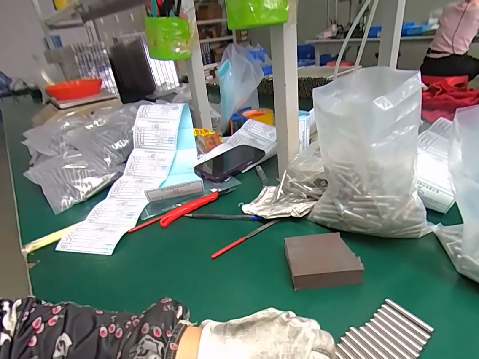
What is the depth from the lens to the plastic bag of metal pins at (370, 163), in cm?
38.8
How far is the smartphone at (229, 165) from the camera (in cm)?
66.2
